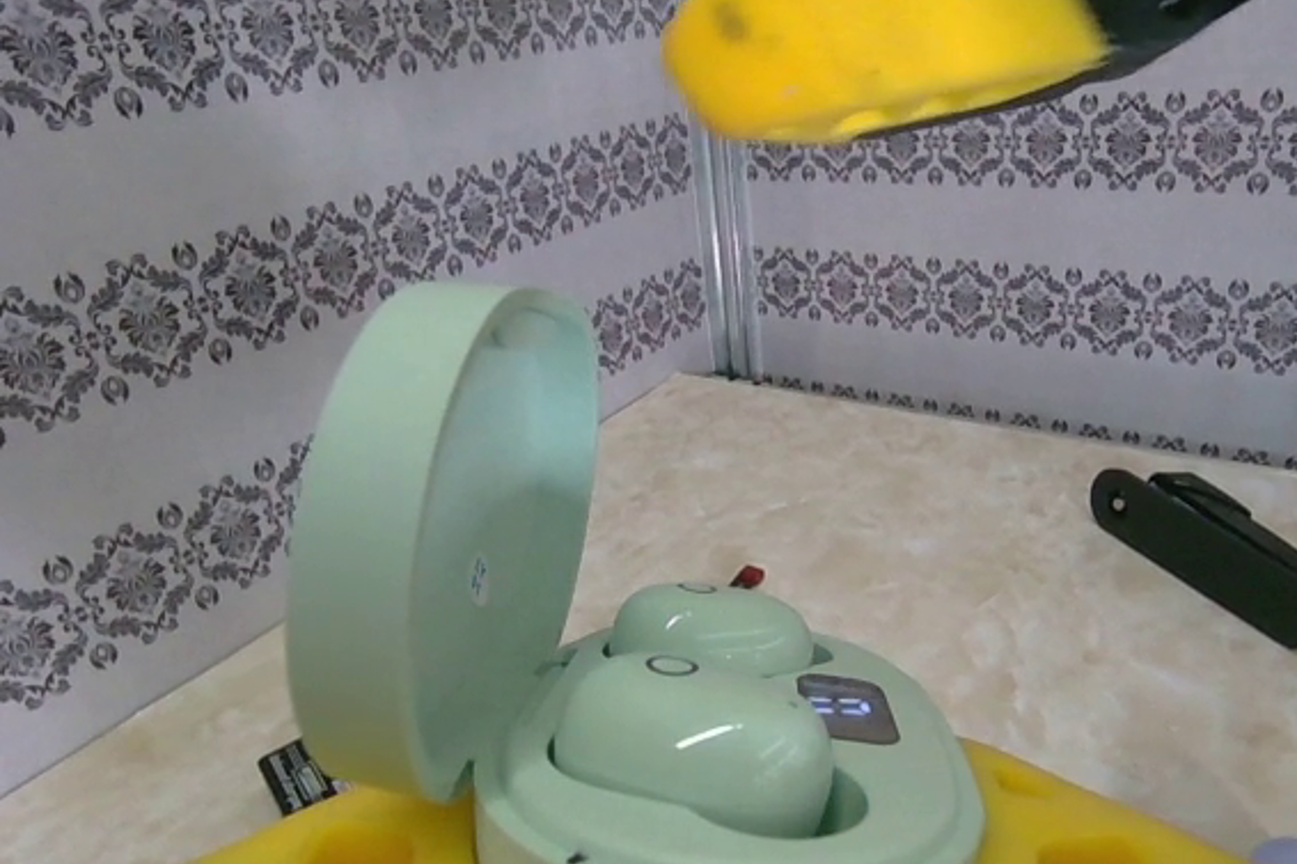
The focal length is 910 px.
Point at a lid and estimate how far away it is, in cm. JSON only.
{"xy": [399, 677], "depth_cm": 5.4}
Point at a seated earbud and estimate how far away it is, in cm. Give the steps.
Pixel: (711, 741)
Endpoints: (569, 698), (831, 780)
Size in the image = √((831 - 569)² + (780 - 698)²) = 275 px
Real size ≈ 2.1 cm
Distance = focal length · real size / size in the image = 910 · 2.1 / 275 = 6.9 cm
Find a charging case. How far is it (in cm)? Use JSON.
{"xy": [482, 679], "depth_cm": 7.4}
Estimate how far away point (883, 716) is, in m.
0.079
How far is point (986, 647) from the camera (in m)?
0.490
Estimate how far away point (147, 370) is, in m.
0.484
